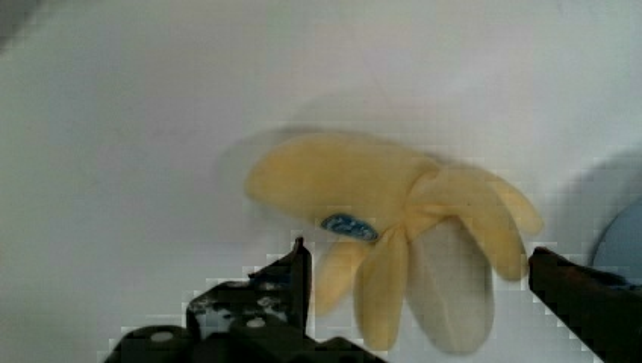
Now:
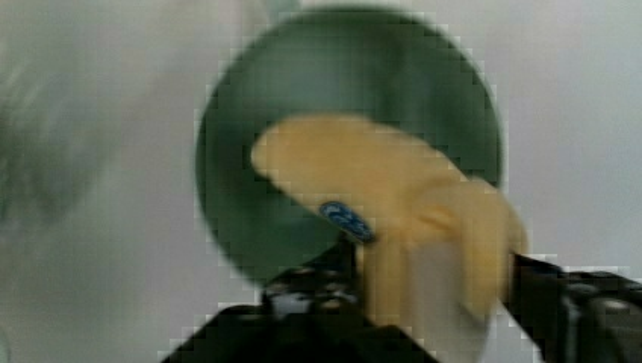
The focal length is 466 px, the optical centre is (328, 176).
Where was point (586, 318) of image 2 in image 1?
on the gripper
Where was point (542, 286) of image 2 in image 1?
on the gripper
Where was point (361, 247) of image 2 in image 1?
moved
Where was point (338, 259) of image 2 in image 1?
on the gripper
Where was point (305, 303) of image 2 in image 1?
on the gripper
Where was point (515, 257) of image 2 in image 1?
on the gripper
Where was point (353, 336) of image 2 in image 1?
on the gripper
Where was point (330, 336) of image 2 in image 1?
on the gripper
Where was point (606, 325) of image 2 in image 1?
on the gripper
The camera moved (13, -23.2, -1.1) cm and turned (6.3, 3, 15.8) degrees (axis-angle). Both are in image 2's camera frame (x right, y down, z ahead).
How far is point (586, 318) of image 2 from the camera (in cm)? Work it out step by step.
Match in image 1: it moves with the camera, so can't triangulate
Depth ~ 11.3 cm
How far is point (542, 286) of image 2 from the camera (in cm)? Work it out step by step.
Match in image 1: it moves with the camera, so can't triangulate
Depth ~ 13.2 cm
